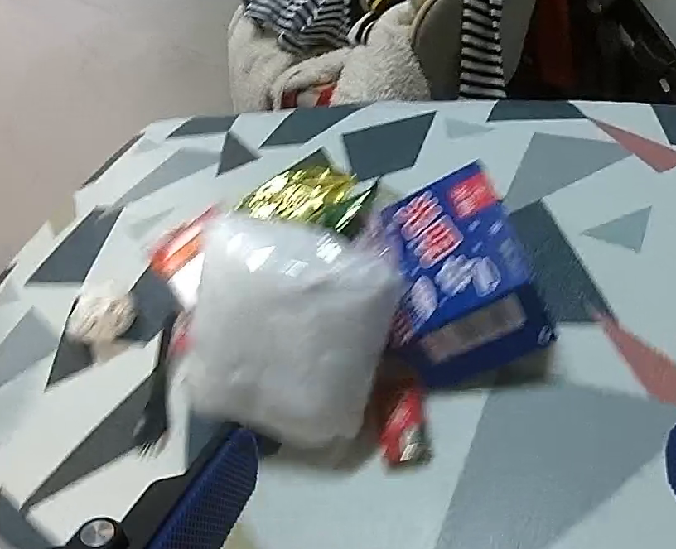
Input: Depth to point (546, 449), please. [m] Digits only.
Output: 0.222
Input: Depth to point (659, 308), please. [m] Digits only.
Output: 0.264
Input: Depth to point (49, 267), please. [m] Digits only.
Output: 0.516
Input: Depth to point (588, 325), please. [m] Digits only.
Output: 0.272
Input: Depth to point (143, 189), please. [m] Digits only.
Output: 0.597
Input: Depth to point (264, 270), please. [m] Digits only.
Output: 0.253
